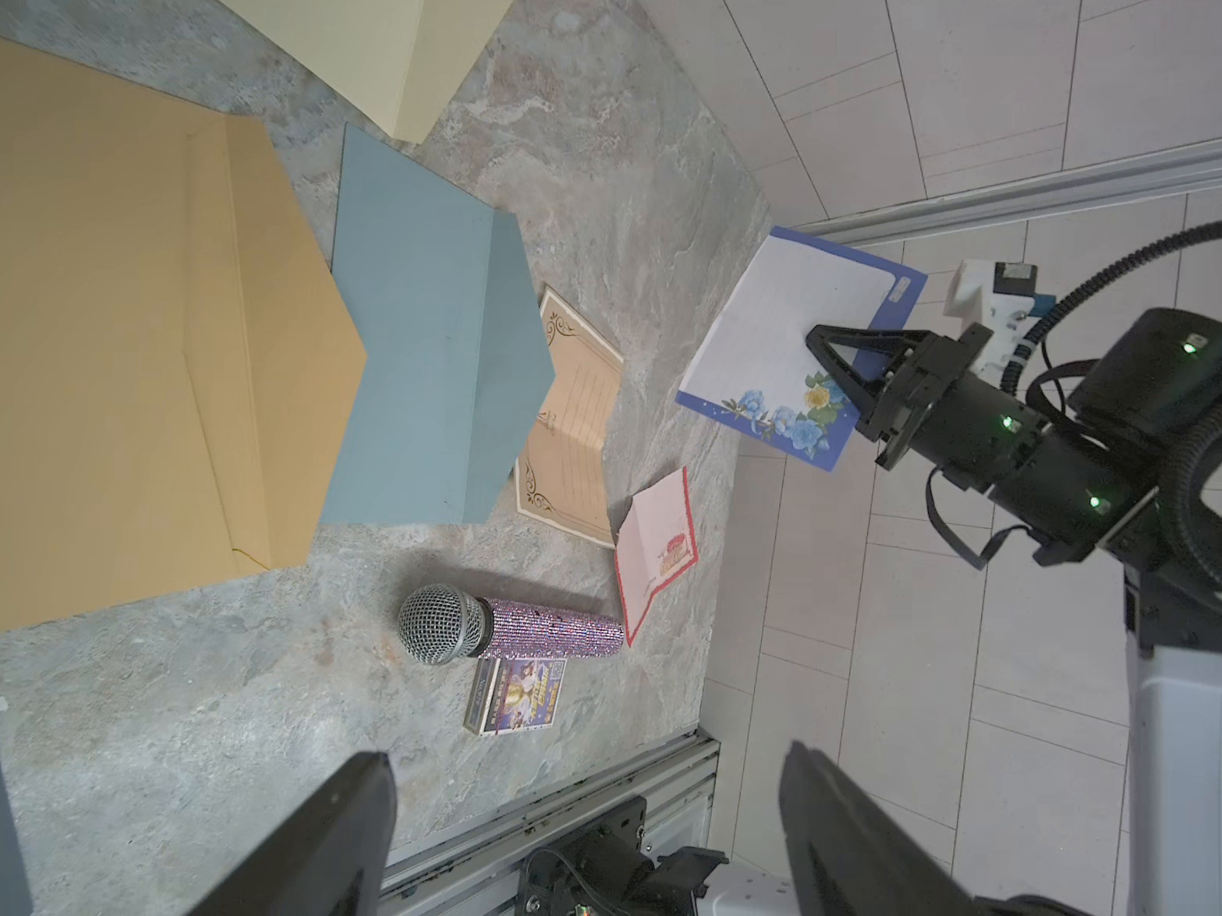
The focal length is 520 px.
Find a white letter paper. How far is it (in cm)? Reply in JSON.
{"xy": [771, 337], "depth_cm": 37.9}
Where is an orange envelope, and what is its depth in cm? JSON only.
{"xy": [91, 344], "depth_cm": 22.7}
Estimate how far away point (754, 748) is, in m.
0.751
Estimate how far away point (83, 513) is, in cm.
23.1
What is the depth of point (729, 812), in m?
0.763
